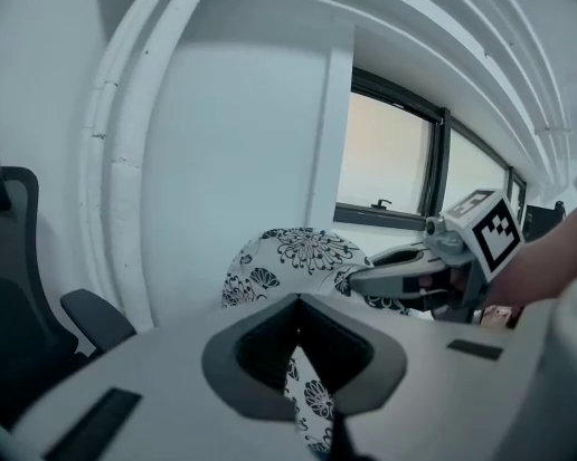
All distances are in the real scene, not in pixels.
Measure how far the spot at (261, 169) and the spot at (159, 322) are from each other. 840 mm.
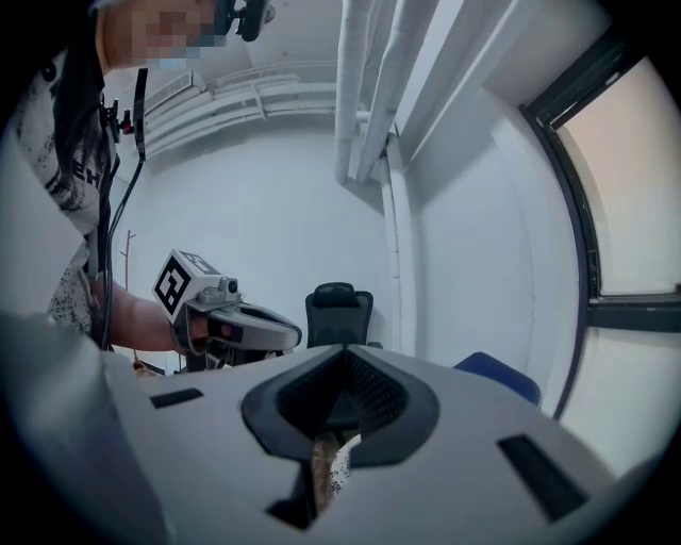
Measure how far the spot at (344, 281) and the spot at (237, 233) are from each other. 944 mm.
